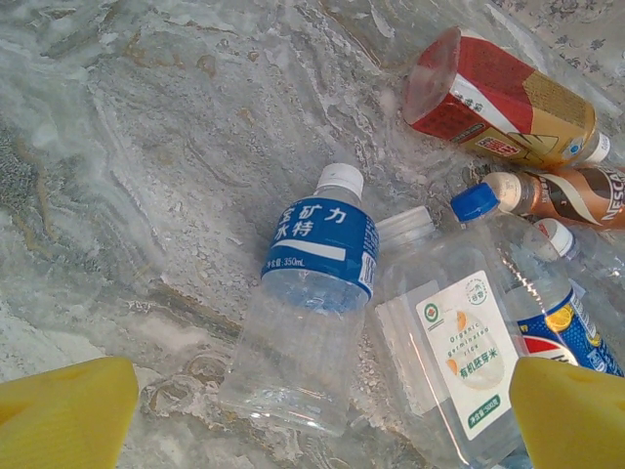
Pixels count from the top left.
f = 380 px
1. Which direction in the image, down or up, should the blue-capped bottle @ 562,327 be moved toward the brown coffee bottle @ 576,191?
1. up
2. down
1
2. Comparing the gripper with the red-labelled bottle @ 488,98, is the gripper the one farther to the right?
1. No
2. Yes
1
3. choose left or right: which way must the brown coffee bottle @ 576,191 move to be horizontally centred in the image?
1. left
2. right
1
